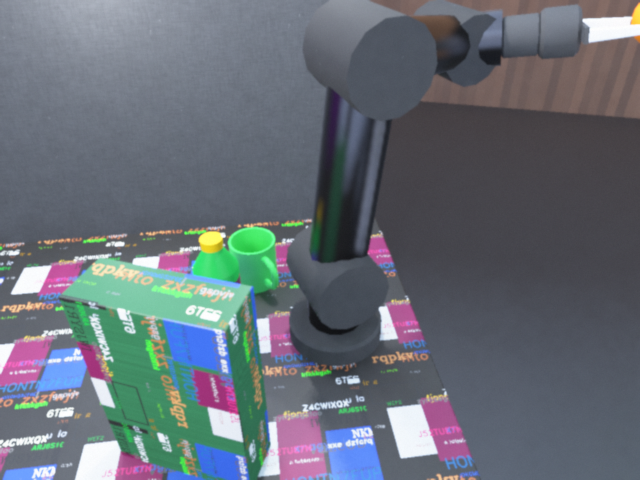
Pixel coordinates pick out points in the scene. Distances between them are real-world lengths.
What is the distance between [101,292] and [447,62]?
0.497 m

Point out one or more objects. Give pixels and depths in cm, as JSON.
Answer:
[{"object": "mug", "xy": [257, 262], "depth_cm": 79.7}]

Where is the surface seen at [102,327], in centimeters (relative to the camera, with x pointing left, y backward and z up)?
(19.6, -46.7, -7.9)

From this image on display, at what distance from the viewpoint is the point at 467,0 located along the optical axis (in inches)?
121.74

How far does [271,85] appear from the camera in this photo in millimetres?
1016

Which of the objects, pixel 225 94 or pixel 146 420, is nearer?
pixel 146 420

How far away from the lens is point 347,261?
24.94 inches

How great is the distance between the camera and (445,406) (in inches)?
25.63

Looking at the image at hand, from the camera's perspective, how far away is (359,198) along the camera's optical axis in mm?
590

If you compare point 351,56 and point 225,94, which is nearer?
point 351,56

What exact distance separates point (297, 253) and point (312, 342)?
122mm

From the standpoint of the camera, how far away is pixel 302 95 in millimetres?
1036

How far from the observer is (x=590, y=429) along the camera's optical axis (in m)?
1.439

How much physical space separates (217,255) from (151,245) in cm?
30.5

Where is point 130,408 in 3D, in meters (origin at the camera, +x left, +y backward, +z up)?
(0.195, -0.534, -0.174)

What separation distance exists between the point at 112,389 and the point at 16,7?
723mm

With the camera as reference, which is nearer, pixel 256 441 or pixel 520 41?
pixel 256 441

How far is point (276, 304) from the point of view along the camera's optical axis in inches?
31.82
